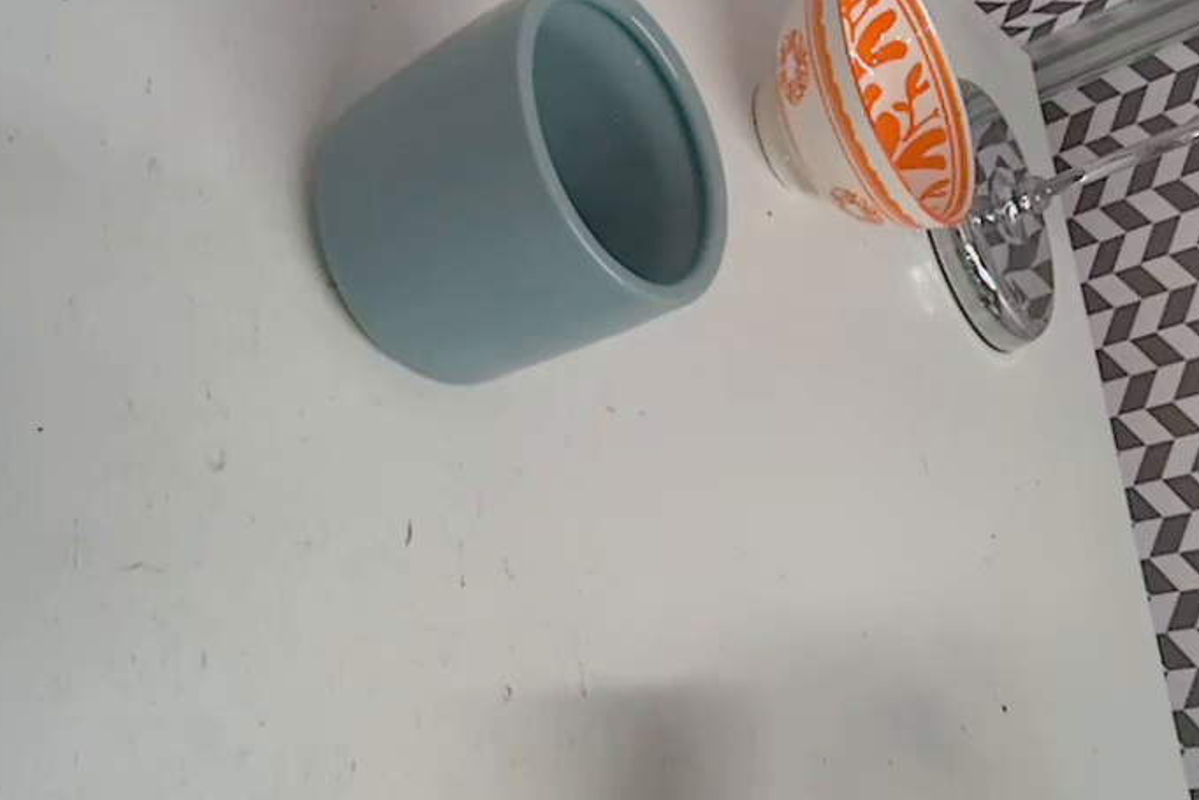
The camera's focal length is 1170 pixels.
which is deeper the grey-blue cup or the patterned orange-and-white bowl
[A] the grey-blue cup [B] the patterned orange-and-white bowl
[B] the patterned orange-and-white bowl
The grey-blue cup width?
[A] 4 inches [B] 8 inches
[A] 4 inches
